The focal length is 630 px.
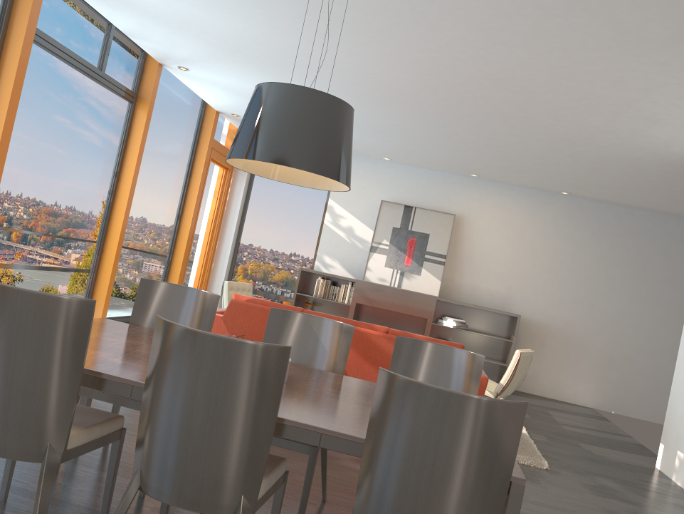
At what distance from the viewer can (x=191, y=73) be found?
24.4 ft

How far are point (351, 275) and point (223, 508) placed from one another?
27.1ft

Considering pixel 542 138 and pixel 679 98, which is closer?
pixel 679 98

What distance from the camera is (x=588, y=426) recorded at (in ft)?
25.6

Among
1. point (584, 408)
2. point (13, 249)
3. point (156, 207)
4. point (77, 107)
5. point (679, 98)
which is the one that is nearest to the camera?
point (679, 98)

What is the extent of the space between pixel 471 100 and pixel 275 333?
12.2 feet

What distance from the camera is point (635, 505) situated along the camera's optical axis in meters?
4.66

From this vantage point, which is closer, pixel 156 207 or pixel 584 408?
pixel 156 207

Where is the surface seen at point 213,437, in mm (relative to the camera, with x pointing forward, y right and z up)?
(1999, -406, -568)

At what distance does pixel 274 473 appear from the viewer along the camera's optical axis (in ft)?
7.57

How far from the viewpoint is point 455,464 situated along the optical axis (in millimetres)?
1868

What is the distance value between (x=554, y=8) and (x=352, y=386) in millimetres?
2710

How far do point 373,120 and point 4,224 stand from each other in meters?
4.25

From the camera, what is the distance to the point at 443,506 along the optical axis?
1888 mm

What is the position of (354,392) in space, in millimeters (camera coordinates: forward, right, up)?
(2885, 59, -618)

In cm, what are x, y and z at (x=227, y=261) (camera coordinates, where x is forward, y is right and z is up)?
(1045, -189, -7)

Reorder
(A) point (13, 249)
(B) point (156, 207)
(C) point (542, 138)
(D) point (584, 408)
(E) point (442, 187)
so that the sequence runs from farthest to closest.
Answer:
(E) point (442, 187), (D) point (584, 408), (B) point (156, 207), (C) point (542, 138), (A) point (13, 249)

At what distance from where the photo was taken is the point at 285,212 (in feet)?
34.7

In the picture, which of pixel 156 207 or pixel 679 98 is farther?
pixel 156 207

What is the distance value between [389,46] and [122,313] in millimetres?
4976

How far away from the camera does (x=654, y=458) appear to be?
21.9 feet

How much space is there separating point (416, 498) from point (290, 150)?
1.39 meters

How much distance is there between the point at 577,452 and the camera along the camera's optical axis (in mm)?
6137
